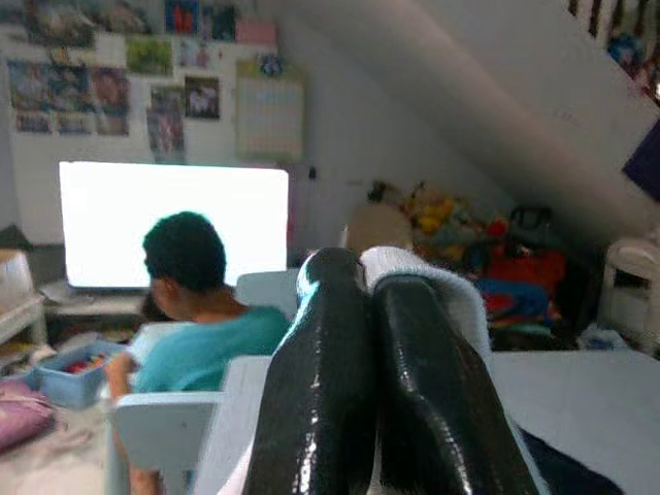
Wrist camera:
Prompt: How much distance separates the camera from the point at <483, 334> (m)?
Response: 0.081

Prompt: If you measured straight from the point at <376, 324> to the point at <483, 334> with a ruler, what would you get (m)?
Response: 0.023

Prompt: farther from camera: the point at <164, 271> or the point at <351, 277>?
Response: point at <164, 271>

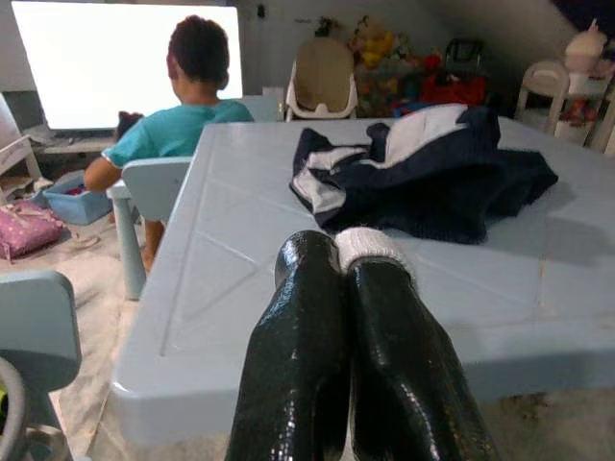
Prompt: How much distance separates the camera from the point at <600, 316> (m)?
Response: 0.306

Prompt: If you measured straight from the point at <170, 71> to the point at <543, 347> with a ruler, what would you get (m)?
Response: 1.042

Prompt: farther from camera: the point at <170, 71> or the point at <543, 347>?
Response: point at <170, 71>

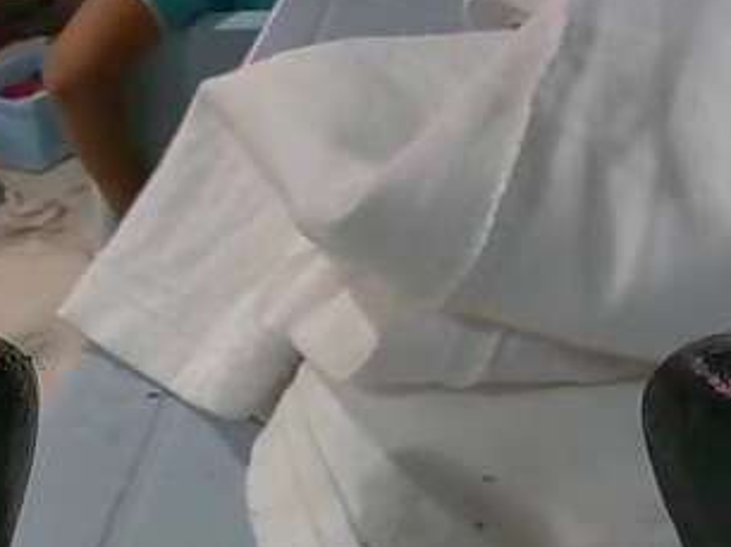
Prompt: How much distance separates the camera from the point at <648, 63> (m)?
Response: 0.188

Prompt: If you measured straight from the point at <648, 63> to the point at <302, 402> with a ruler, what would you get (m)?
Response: 0.092

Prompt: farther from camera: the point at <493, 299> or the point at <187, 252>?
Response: point at <187, 252>

